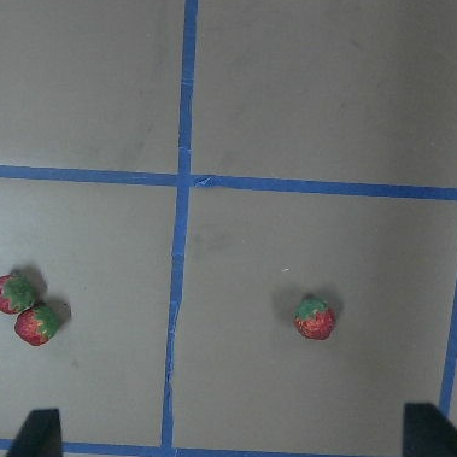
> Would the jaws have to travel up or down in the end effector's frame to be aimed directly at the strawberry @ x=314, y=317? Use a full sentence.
To aim directly at the strawberry @ x=314, y=317, the end effector must shift, in its own frame, down.
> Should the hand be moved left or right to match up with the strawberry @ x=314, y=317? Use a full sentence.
In this image, the strawberry @ x=314, y=317 sits on the gripper's right.
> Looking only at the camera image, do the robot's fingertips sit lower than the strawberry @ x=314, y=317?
Yes.
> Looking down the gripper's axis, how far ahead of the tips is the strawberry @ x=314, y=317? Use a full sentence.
Ignoring sideways offset, the strawberry @ x=314, y=317 is ahead of the fingertips along the gripper's axis by 278 millimeters.
